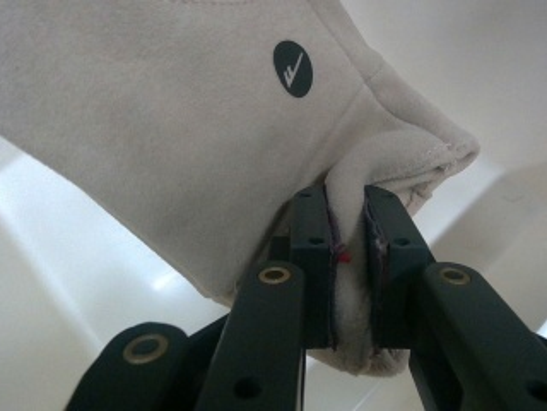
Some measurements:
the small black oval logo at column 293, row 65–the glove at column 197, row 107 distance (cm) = 3
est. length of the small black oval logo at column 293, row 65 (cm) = 2
